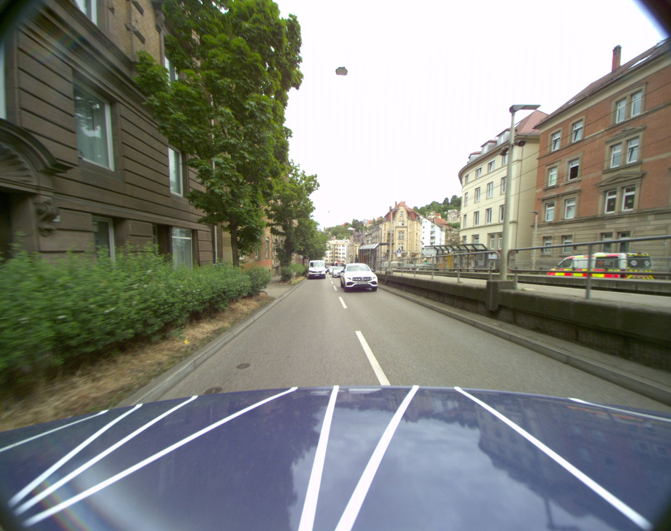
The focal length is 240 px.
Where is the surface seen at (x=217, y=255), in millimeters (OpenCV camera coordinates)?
(-7511, -806, 14796)

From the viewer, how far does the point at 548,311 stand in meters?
4.07

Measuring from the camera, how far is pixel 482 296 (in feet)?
18.9

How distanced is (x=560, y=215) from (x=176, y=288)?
31086 mm

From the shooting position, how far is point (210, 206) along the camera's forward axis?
6.23 m

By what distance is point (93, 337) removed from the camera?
96.9 inches

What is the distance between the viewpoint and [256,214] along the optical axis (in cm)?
764

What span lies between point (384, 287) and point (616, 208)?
19912 mm

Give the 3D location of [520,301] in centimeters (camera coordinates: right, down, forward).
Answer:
(369, 67, 474)

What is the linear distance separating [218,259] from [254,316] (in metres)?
9.15

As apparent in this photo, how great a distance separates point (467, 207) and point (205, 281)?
137 ft

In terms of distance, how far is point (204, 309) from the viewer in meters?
4.94

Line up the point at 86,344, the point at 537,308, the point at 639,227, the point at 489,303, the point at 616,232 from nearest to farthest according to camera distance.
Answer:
the point at 86,344
the point at 537,308
the point at 489,303
the point at 639,227
the point at 616,232

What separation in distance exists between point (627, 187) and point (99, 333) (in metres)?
29.4

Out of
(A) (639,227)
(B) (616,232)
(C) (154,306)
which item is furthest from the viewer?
(B) (616,232)

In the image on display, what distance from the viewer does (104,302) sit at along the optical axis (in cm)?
274

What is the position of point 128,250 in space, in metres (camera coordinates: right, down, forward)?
(-6.09, -0.51, 6.90)

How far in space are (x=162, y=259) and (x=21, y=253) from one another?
4.39 m

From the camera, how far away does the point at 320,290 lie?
15.4 meters

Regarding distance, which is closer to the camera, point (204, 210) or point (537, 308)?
point (537, 308)

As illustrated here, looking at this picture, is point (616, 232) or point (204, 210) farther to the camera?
point (616, 232)

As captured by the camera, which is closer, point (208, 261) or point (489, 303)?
point (489, 303)

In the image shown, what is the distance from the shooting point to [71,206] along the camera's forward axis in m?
5.39
